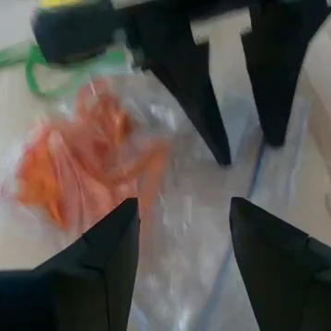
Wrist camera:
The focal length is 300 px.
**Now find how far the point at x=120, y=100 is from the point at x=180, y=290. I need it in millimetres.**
About 134 mm apart.

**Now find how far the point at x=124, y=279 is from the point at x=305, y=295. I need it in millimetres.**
About 44 mm apart.

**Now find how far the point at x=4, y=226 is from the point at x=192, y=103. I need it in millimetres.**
About 127 mm apart.

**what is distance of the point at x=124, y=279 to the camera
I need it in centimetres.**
Depth: 8.1 cm.

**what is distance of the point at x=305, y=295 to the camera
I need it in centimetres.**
About 6.4 cm from the camera.

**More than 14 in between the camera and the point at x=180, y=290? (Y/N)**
N

